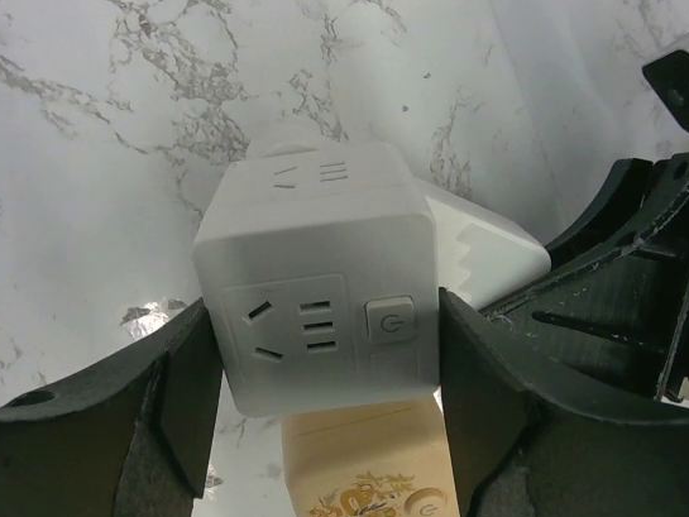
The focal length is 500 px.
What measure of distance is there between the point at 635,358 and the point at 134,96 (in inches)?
9.86

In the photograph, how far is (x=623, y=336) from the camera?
0.199 m

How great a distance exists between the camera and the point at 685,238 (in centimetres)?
18.9

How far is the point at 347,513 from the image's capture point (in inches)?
6.61

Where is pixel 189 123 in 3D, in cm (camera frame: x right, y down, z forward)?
(-7.6, -6.6, 23.9)

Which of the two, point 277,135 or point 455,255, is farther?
point 277,135

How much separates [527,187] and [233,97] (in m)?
0.170

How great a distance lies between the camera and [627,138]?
11.72 inches

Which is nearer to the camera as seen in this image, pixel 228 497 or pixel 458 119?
pixel 228 497

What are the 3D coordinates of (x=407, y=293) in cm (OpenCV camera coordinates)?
(1.6, 0.9, 12.6)

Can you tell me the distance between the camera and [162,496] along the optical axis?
93 mm

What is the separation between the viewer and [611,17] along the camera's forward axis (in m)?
0.292

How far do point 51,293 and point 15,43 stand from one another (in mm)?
117

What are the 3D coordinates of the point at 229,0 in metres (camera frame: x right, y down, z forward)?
(-0.058, -0.129, 0.242)

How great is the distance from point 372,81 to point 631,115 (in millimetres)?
164

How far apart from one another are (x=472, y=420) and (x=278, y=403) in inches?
2.14

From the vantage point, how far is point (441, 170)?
271 millimetres

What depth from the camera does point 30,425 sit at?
55 mm

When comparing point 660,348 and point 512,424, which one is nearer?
point 512,424

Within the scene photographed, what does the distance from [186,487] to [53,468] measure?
0.177 feet

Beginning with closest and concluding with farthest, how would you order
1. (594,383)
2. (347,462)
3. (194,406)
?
(594,383), (194,406), (347,462)

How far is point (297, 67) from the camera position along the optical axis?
251mm

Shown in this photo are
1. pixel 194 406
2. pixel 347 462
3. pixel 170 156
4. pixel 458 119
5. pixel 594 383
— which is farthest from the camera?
pixel 458 119
